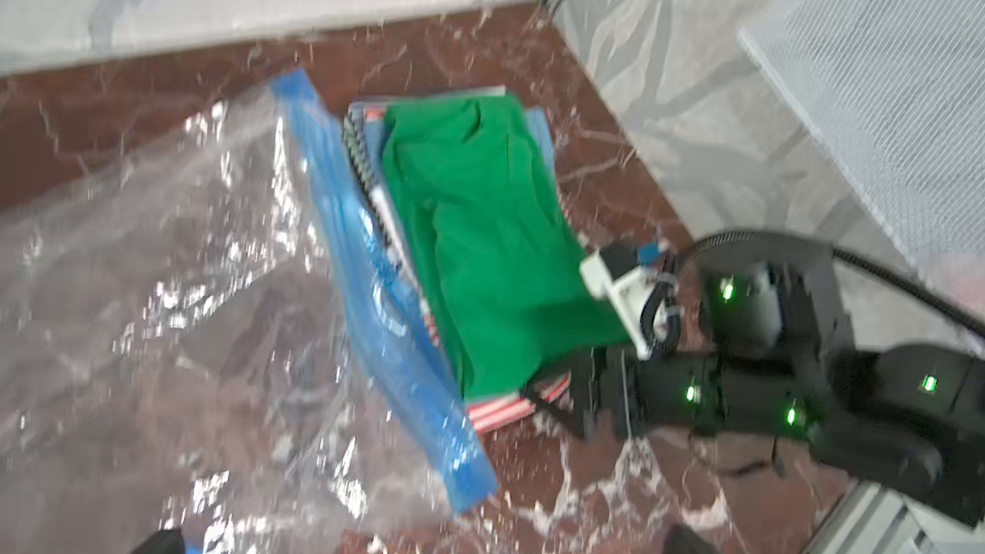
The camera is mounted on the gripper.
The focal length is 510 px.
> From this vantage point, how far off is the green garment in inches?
18.1
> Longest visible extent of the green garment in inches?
10.2
